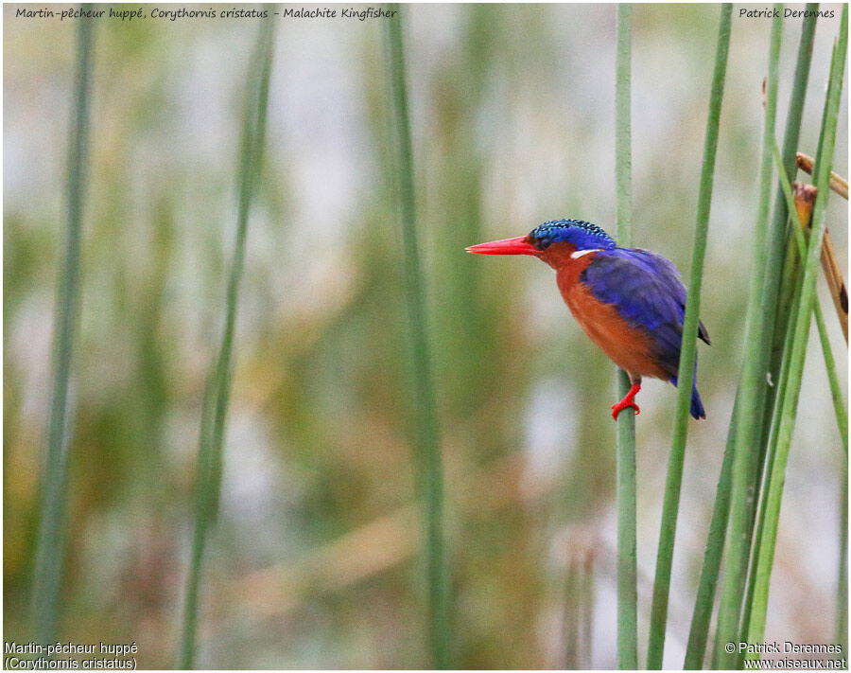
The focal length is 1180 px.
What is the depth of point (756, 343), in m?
0.43
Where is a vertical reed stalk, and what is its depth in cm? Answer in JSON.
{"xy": [749, 388], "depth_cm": 42.7}
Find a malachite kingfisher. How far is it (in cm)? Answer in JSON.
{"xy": [615, 299], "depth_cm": 52.0}
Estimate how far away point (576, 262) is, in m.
0.53
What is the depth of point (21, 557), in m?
0.73
